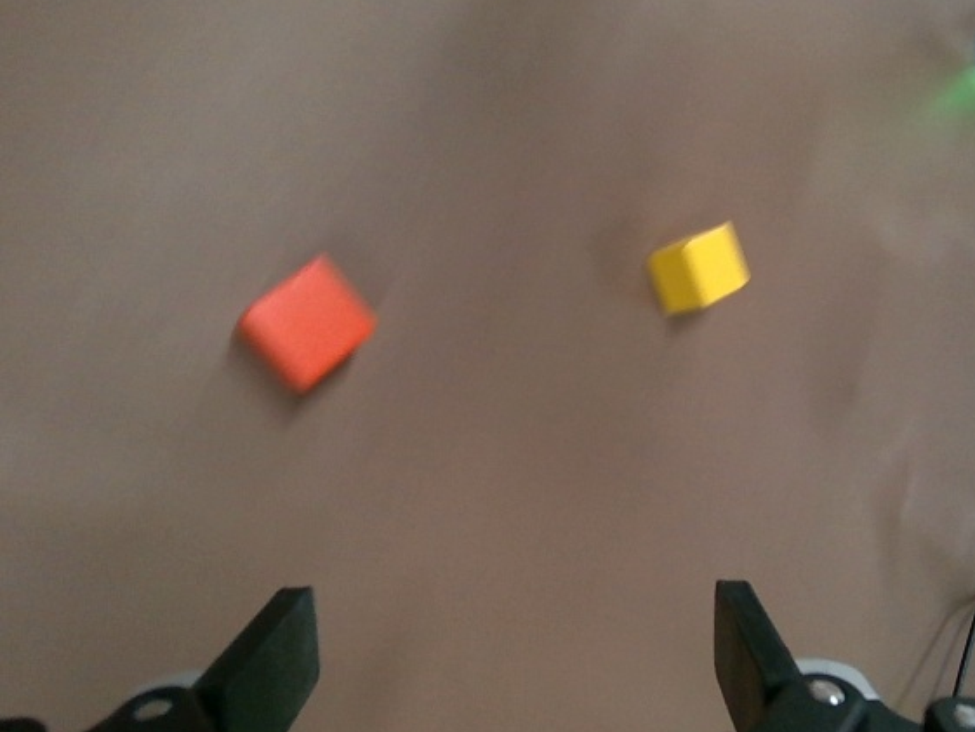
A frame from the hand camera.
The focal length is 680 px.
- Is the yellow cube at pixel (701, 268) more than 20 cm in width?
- Nope.
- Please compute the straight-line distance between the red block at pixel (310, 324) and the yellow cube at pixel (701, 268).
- Around 28.9 cm.
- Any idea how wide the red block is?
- Around 6.1 cm.
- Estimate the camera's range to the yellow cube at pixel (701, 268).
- Around 51.4 cm.
